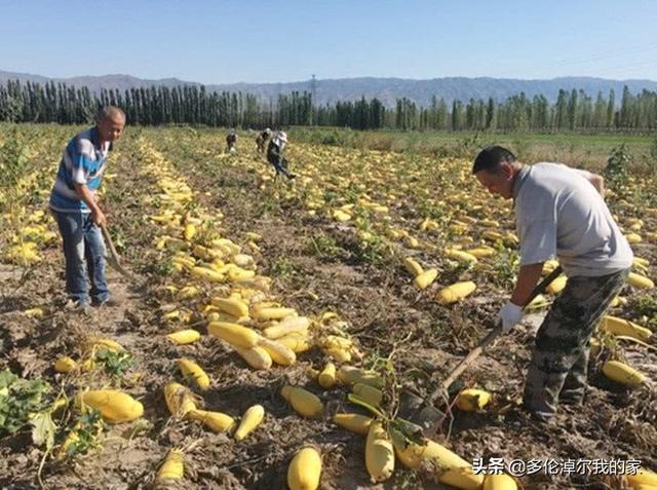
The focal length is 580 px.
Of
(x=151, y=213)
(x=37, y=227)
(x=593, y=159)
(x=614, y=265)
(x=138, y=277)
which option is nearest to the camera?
(x=614, y=265)

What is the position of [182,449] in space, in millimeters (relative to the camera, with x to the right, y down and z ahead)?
(-837, 1169, 3336)

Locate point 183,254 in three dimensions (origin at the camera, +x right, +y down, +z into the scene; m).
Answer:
(-1.77, 0.11, 7.10)

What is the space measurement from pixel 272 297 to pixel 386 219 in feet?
15.1

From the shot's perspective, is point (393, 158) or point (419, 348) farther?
point (393, 158)

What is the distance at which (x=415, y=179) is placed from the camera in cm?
1577

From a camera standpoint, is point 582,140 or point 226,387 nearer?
point 226,387

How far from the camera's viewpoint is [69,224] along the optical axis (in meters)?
5.29

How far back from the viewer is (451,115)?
58.8m

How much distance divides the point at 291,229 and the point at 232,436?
20.2 feet

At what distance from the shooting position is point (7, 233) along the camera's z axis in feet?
25.2

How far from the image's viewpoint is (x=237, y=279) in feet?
20.2

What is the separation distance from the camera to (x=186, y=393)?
3.88 metres

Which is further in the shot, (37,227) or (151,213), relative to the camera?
(151,213)

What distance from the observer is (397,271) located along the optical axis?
7.04 meters

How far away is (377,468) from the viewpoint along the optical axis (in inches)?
127

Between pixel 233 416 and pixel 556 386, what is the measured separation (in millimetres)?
2097

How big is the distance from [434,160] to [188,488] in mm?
19867

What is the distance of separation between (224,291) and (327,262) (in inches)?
84.1

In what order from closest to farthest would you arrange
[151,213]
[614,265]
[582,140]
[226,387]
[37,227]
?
[614,265]
[226,387]
[37,227]
[151,213]
[582,140]

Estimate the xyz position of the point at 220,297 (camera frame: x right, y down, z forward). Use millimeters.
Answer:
(-1027, 497, 5527)

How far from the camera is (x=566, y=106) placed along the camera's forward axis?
58562 millimetres

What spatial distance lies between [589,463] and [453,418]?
80 centimetres
